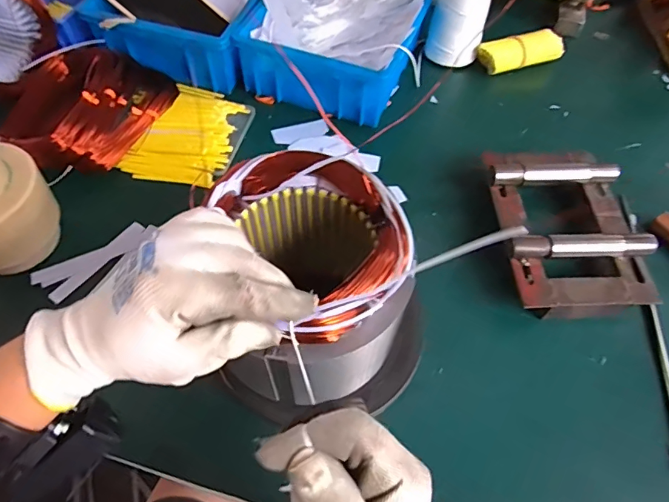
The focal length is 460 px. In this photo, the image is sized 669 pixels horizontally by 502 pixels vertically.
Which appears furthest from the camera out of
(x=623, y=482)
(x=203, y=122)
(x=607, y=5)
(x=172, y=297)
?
(x=607, y=5)

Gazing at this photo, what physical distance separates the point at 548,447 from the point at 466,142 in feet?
1.182

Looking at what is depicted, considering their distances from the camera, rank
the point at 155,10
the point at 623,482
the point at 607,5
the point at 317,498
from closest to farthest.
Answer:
the point at 317,498, the point at 623,482, the point at 155,10, the point at 607,5

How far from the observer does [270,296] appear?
0.809 feet

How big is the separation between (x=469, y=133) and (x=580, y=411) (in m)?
0.351

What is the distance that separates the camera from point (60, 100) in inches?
23.59

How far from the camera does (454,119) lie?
24.12 inches

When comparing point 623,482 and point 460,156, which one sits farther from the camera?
point 460,156

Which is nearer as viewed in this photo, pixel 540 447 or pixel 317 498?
pixel 317 498

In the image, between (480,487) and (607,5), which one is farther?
(607,5)

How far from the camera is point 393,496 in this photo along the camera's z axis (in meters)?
0.207

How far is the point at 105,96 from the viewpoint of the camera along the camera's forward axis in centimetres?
54.6

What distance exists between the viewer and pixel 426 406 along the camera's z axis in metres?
0.420

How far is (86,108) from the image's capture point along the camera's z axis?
0.529 m

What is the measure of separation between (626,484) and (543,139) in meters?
0.395

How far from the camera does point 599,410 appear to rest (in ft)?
1.350

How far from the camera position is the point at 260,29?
1.913 feet

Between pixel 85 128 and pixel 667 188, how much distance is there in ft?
2.231

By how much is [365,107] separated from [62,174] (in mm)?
357

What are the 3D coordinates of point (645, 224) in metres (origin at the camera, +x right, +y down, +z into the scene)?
(0.347, -0.029, 0.517)

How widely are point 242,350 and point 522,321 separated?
0.992 feet

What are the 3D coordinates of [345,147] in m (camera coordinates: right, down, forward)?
(0.013, -0.127, 0.567)

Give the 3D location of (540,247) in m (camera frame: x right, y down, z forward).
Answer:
(0.198, -0.003, 0.444)
